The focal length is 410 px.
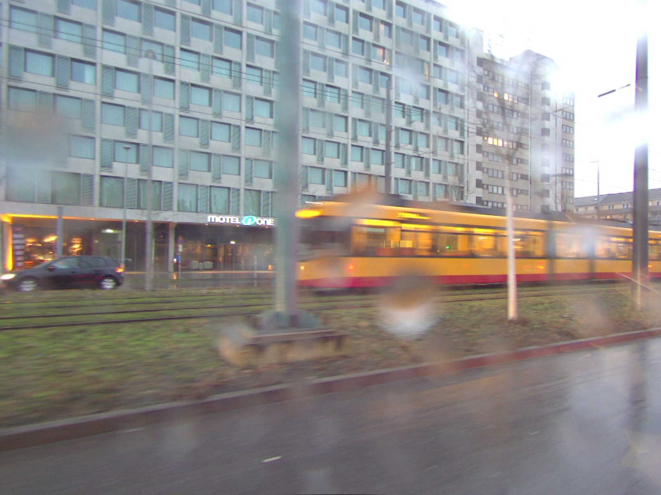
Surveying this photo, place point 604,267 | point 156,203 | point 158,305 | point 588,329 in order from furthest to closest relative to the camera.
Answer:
point 156,203
point 604,267
point 158,305
point 588,329

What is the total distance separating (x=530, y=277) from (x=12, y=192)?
113 ft

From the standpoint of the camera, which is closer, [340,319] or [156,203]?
[340,319]

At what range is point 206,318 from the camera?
8017 millimetres

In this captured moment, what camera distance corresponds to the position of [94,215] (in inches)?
1274

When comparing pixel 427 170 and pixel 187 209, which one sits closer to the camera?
pixel 187 209

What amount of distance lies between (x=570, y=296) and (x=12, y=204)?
115 feet

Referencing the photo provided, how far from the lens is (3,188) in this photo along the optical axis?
29.7 m

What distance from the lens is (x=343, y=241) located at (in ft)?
45.9

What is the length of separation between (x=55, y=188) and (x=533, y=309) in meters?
33.9

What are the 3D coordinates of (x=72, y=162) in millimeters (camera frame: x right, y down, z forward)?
(-19705, -6258, 31571)

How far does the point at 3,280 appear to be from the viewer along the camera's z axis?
13329 millimetres

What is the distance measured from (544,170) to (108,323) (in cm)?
8197

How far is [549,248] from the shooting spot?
18918 millimetres

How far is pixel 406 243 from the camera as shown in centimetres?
1449

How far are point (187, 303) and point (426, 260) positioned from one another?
8.64 m

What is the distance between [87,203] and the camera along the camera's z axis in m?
32.0

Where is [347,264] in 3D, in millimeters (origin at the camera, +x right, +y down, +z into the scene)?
(586, 536, 13512)

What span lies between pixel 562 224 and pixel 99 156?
32703mm

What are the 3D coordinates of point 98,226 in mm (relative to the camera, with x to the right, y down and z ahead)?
(-19242, -1707, 34220)

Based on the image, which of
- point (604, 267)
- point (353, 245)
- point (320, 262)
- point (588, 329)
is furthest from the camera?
point (604, 267)

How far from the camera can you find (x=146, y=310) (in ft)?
29.1

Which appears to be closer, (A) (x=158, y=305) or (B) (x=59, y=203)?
(A) (x=158, y=305)
